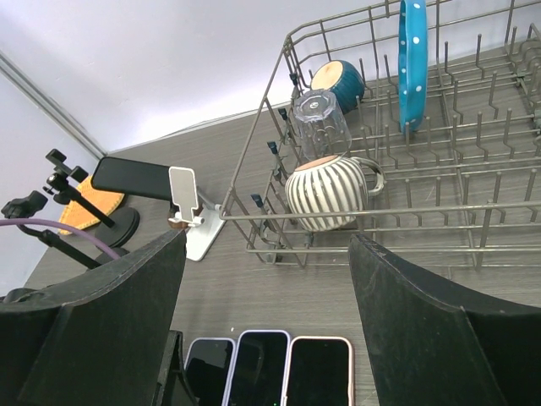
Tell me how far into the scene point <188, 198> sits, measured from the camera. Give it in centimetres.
about 54.7 centimetres
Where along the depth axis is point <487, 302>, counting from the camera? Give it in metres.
about 0.072 metres
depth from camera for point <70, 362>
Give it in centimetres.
about 6.7 centimetres
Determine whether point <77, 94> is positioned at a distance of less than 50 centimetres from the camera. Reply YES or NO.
NO
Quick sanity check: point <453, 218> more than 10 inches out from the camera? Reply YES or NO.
YES
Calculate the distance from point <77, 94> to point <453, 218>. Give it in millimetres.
about 941 millimetres
